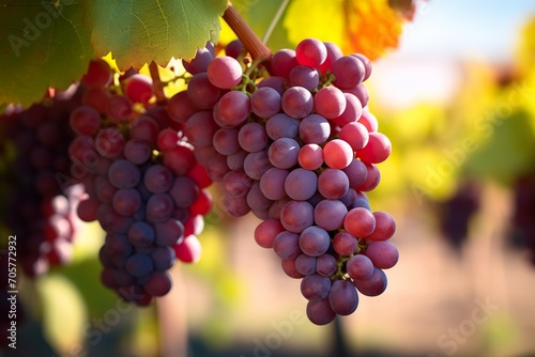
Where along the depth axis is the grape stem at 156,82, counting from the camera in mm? 675
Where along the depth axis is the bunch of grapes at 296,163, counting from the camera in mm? 600
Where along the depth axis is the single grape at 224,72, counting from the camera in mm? 601
